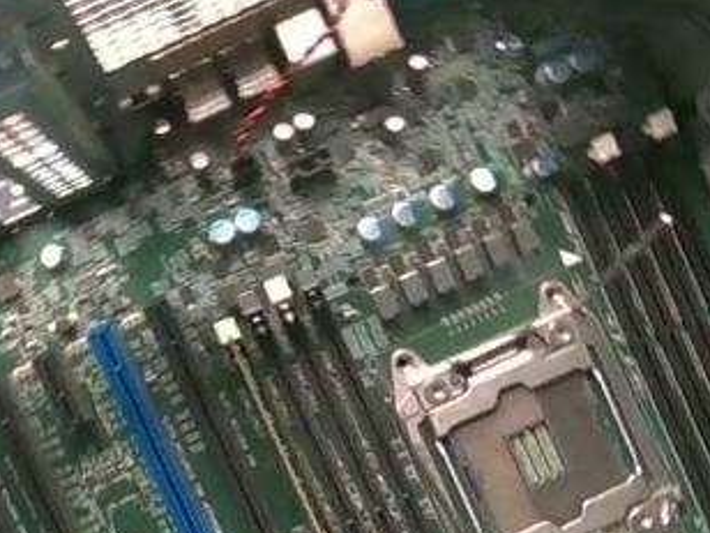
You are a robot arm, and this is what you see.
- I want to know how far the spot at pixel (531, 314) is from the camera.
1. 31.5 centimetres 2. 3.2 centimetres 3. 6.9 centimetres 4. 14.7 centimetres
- 1.
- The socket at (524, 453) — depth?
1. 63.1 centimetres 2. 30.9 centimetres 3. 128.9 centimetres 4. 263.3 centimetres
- 2.
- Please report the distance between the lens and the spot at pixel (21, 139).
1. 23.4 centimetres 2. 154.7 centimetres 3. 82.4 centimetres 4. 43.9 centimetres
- 1.
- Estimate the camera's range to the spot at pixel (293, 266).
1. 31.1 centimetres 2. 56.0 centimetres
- 1.
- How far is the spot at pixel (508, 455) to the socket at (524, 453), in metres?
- 0.006 metres
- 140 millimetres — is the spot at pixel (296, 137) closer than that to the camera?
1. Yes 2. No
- 2.
